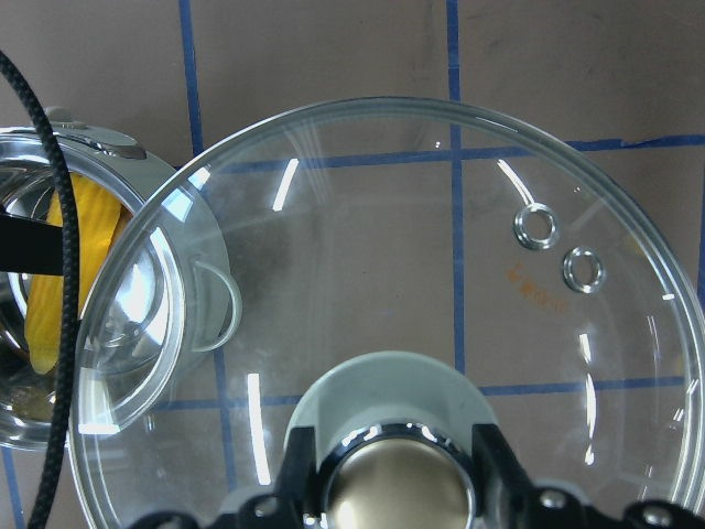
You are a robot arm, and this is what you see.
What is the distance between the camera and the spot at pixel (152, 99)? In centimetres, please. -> approx. 47.4 centimetres
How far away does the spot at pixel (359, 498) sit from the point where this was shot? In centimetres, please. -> approx. 13.3 centimetres
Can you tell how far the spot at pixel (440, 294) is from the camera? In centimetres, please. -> approx. 50.1 centimetres
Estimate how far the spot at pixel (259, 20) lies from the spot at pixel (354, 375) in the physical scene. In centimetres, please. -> approx. 40.3 centimetres
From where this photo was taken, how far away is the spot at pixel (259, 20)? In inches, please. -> approx. 18.1 inches
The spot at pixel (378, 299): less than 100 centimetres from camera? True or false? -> true
